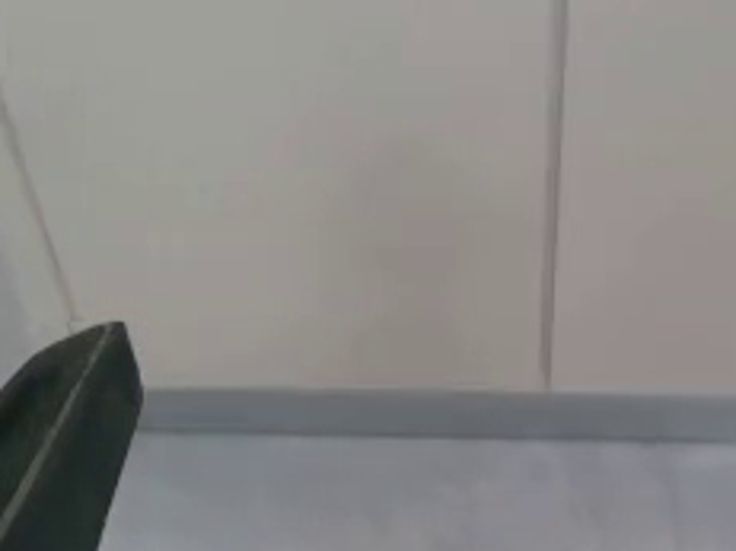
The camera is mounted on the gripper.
The image puts pixel (224, 27) at a depth of 72.1 centimetres.
The distance of pixel (78, 71) from pixel (285, 336) is about 26.2 centimetres.
A straight line from pixel (546, 323) to pixel (428, 441) would be 21.6 centimetres long.
From where the picture was taken, pixel (734, 230) is about 77.7 centimetres away.
Pixel (285, 336) sits deeper in the scene than pixel (78, 71), by 12.9 centimetres.
